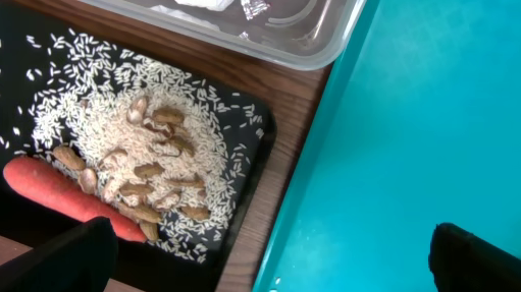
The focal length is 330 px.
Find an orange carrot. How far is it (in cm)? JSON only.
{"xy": [34, 179], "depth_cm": 27.8}
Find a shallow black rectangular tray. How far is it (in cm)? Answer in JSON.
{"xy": [176, 279], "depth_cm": 29.4}
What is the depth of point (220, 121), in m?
0.271
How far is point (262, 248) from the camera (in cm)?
30.0
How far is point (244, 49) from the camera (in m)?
0.240
